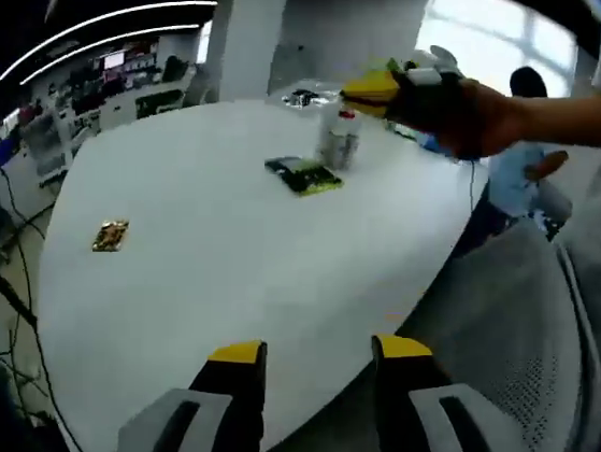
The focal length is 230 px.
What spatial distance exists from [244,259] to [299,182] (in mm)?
201

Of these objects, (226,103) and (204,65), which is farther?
(204,65)

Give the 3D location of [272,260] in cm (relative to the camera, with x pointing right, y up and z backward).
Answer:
(-3.5, -4.3, -27.7)

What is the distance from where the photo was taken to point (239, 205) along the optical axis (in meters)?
0.354

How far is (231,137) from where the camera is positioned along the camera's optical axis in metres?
0.591

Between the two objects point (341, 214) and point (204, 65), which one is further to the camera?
point (204, 65)

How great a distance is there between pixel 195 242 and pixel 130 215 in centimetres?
15.2

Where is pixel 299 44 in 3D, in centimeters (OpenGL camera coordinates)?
(-8.6, 268.9, -259.8)

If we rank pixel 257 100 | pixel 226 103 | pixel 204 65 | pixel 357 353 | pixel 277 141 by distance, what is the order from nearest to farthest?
pixel 357 353, pixel 277 141, pixel 226 103, pixel 257 100, pixel 204 65

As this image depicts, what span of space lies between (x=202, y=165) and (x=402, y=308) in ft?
1.487

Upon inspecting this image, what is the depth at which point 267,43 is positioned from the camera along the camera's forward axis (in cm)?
217.9

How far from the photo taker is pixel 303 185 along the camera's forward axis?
0.411 meters

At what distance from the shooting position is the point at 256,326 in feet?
0.683

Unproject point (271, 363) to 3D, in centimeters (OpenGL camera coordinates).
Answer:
(-2.9, -12.5, -18.1)

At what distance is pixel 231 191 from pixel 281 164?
136 mm

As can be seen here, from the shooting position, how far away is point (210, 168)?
1.439ft

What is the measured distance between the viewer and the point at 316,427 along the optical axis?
137 millimetres

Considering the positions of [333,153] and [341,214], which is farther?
[333,153]

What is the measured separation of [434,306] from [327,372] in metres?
0.170

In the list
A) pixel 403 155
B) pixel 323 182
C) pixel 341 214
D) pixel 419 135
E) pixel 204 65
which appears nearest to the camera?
pixel 341 214

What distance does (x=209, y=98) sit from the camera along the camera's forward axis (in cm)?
248.7

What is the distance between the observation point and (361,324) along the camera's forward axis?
0.221 m

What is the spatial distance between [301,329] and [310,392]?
65 millimetres
